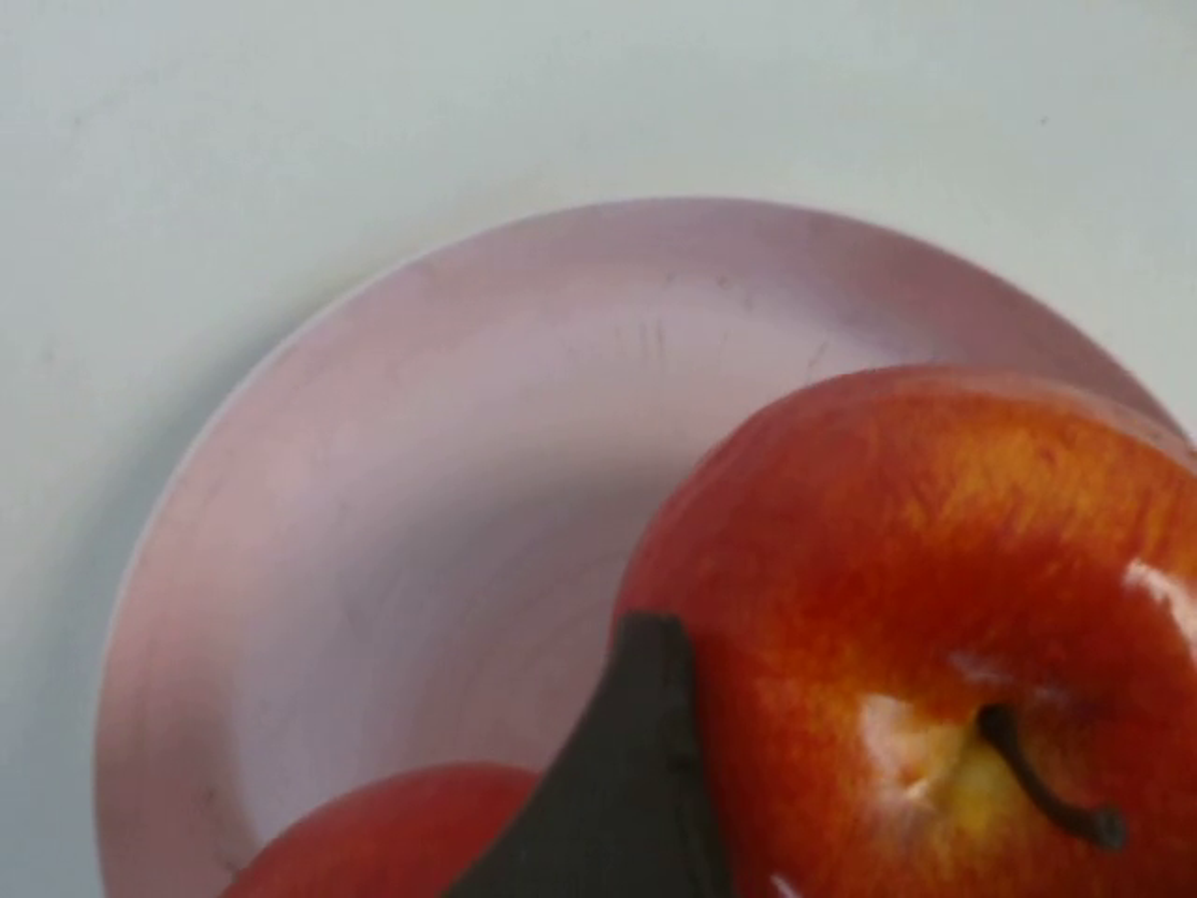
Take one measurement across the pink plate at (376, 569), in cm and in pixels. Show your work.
True span ~ 16.2 cm
Edge pixels: (100, 720), (944, 255)
Apparent span = sqrt((944 - 100)**2 + (720 - 255)**2) = 964 px
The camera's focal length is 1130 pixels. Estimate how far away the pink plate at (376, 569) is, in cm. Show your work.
Depth = focal length * true span / apparent span = 1130 * 16.2 / 964 = 19.0 cm
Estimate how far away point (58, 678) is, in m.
0.216
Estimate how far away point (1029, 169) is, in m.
0.188
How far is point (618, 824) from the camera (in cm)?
7.2
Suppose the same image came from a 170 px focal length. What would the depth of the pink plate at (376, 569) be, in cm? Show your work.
Depth = focal length * true span / apparent span = 170 * 16.2 / 964 = 2.9 cm
